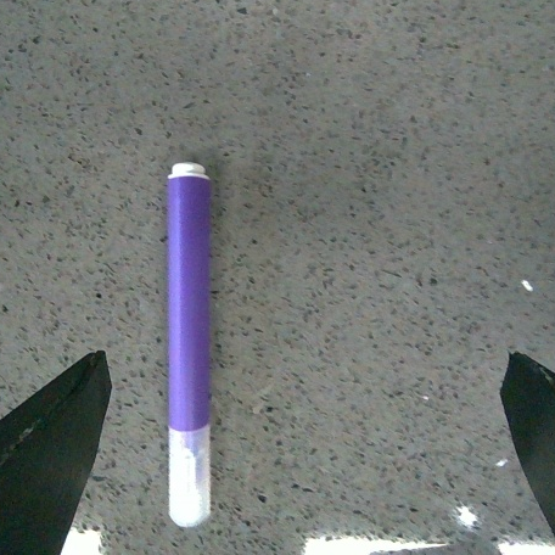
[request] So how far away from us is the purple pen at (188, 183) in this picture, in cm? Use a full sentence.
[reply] From where the picture was taken, the purple pen at (188, 183) is about 17.4 centimetres away.
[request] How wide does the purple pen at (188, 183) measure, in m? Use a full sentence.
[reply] The estimated width of the purple pen at (188, 183) is 0.015 metres.
